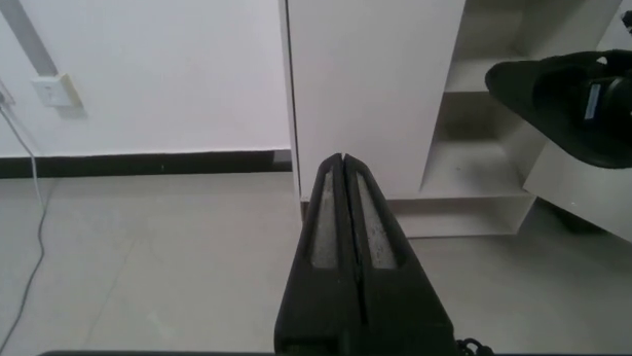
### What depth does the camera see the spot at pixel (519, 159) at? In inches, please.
24.2 inches from the camera.

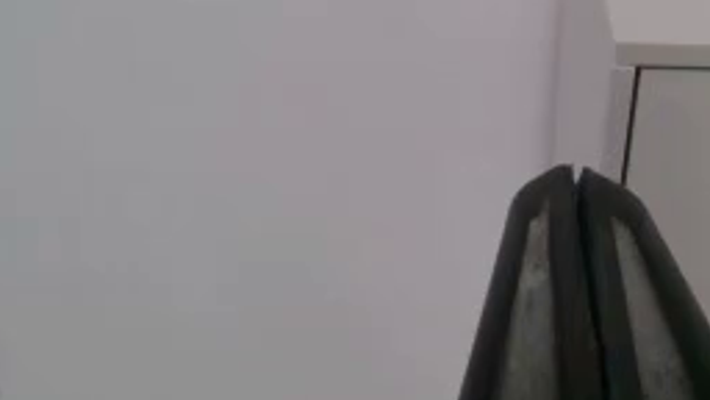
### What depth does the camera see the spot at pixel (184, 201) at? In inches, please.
25.9 inches from the camera.

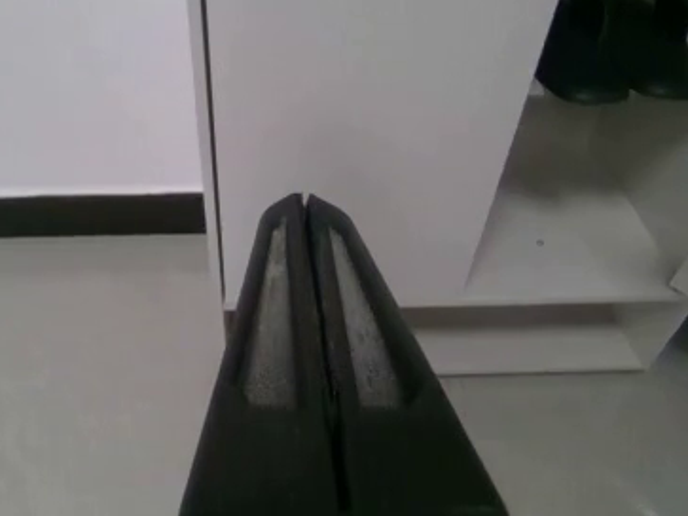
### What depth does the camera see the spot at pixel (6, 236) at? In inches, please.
27.4 inches from the camera.

